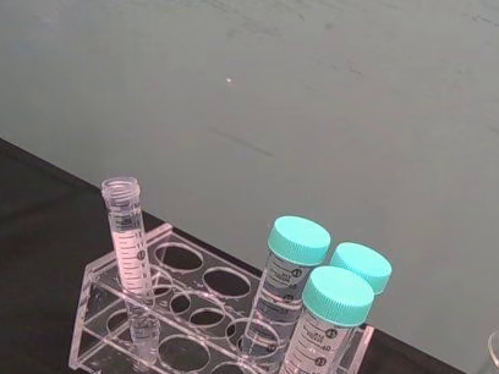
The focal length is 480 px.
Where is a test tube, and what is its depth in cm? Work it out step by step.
Location: (119, 191)
Opposite edges: (119, 273), (149, 267)
Apparent size = sqrt((149 - 119)**2 + (273 - 267)**2) = 31 px
True size ~ 1.5 cm
Distance = focal length * true size / apparent size = 480 * 1.5 / 31 = 23.2 cm
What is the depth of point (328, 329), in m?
0.228
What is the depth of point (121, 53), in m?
0.790
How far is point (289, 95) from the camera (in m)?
0.739
